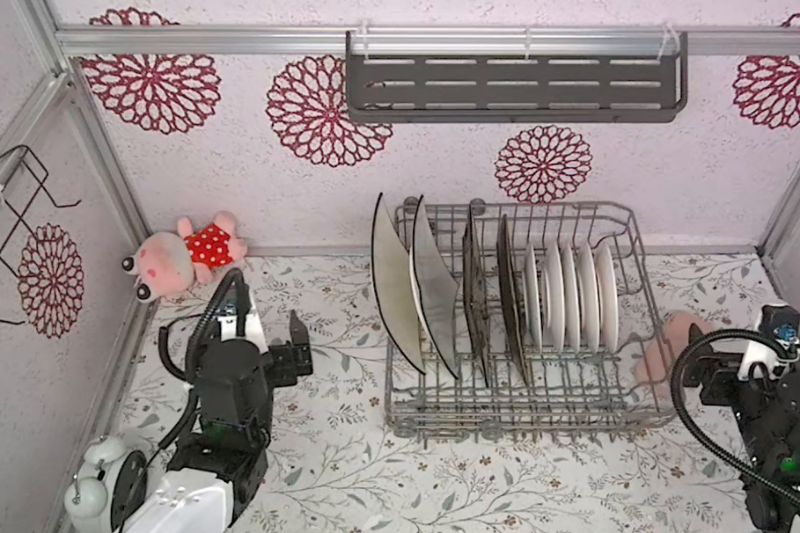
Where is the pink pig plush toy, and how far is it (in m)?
(165, 266), 1.121 m
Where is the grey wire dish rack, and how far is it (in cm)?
(492, 333), 109.7 cm
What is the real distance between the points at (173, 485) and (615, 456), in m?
0.633
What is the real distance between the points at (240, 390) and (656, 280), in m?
0.829
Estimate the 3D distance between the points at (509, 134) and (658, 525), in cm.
65.1
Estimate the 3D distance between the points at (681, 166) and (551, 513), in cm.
64.9
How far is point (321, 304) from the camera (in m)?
1.157
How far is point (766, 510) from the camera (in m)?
0.632
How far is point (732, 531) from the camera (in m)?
0.897
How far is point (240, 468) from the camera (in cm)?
62.7
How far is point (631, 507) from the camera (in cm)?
92.2
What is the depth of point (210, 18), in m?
0.939
